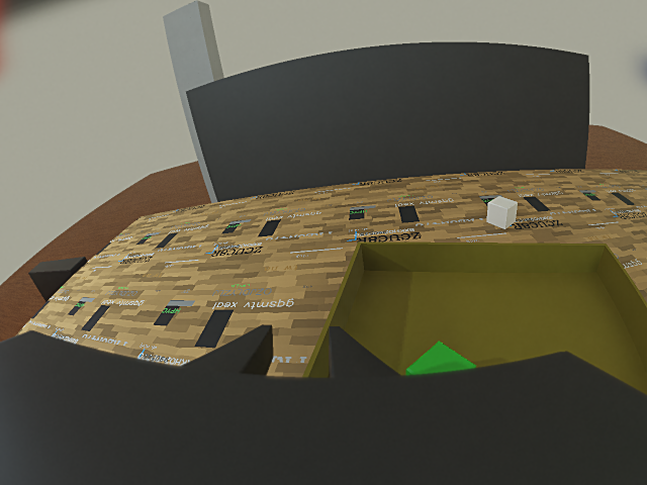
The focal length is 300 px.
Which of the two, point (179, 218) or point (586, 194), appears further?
point (179, 218)

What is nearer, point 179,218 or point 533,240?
point 533,240

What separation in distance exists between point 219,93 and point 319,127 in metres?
0.299

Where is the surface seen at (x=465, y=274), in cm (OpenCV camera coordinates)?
(11.5, 2.6, 22.1)

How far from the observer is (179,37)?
1370 millimetres

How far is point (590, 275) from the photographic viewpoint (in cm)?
17.8

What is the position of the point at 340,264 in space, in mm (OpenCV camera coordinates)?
(15, 20, 273)

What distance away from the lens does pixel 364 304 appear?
0.708 feet

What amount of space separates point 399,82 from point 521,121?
35.8 centimetres

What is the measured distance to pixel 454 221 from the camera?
301 mm

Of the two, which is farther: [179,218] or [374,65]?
[374,65]

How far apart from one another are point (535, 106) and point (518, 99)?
0.061m

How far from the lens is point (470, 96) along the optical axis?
64.0cm

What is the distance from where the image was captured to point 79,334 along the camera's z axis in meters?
0.233

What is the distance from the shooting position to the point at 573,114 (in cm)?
59.3

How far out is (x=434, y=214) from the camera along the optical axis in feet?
1.060

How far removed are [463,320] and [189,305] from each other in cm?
23.2
